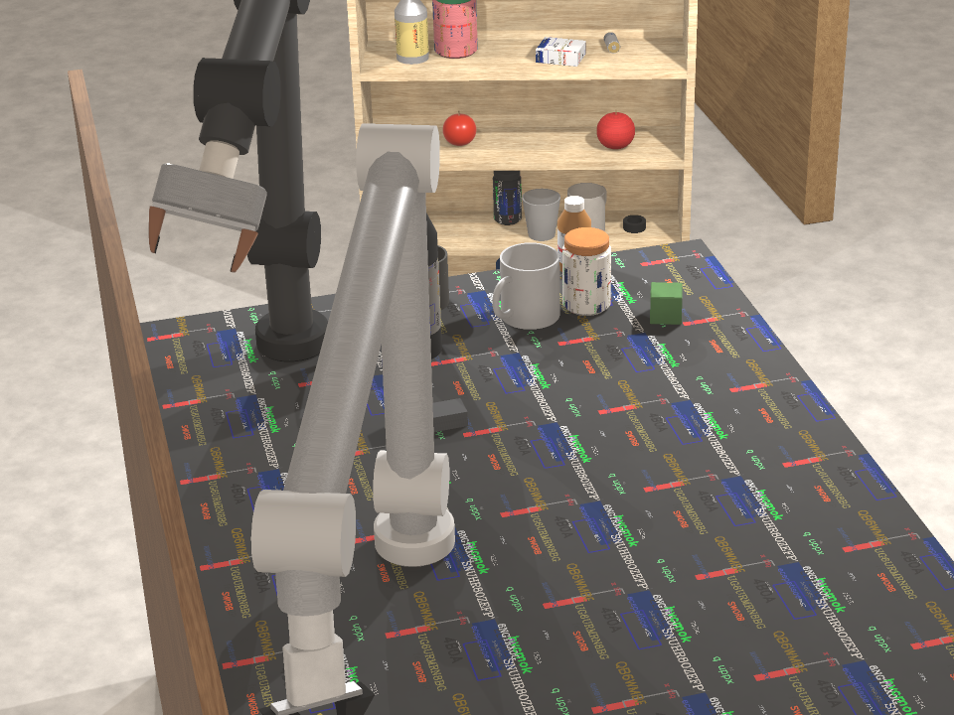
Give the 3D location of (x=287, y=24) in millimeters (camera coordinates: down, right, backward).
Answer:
(-442, -251, -2580)

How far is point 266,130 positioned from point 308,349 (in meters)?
0.327

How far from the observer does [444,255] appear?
113.46 inches

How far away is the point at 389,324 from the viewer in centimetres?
222.4

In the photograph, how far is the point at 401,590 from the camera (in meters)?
2.319

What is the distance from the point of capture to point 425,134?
212.1 centimetres

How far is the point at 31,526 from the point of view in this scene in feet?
11.807

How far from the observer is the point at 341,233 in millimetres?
4567

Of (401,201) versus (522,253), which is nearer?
(401,201)

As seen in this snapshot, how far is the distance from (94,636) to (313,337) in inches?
33.86

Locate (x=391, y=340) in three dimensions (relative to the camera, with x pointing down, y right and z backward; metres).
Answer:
(-0.020, -0.099, -2.232)

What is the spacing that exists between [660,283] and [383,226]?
35.22 inches

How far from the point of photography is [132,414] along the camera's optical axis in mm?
2161

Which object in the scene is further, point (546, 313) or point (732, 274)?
point (732, 274)

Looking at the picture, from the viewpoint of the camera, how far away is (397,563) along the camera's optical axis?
92.71 inches

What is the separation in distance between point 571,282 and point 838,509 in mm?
593

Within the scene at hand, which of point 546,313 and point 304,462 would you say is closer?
point 304,462
